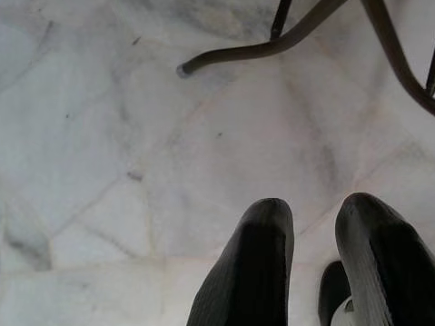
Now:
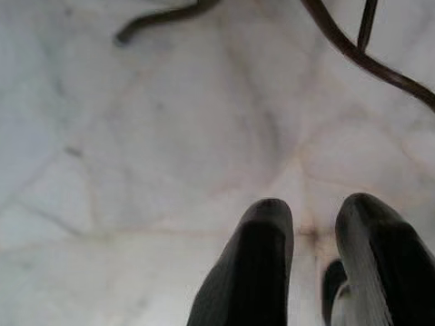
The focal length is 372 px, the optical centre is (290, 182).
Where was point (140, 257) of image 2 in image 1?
[194, 283]
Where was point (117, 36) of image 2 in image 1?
[181, 67]
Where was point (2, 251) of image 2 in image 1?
[62, 269]
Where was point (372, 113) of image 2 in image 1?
[429, 153]
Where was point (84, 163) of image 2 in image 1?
[145, 188]
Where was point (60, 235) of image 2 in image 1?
[118, 257]
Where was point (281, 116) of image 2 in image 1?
[338, 151]
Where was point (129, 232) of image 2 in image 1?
[185, 257]
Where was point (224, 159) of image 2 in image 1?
[281, 191]
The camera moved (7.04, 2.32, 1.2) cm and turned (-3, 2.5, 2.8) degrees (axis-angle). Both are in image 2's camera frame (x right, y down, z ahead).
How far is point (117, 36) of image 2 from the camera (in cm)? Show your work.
Same point in image 1: (181, 67)
Lens distortion: small
Corrected for the turn = (181, 67) rotated by (3, -2.5, -2.8) degrees = (155, 50)
Shift in x = 155 - 117 = 38 px
Pixels from centre = 155 - 290 = -135 px
Depth = (focal length * move right - pixels from centre * move ahead) / shift = (372 * 7.04 - (-135) * 1.2) / 38 = (2618.88 - (-162)) / 38 = 2780.88 / 38 = 73.2 cm
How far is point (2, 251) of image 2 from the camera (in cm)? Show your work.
Same point in image 1: (62, 269)
Lens distortion: small
Corrected for the turn = (62, 269) rotated by (3, -2.5, -2.8) degrees = (46, 262)
Shift in x = 46 - 2 = 44 px
Pixels from centre = 46 - 290 = -244 px
Depth = (focal length * move right - pixels from centre * move ahead) / shift = (372 * 7.04 - (-244) * 1.2) / 44 = (2618.88 - (-292.8)) / 44 = 2911.68 / 44 = 66.2 cm
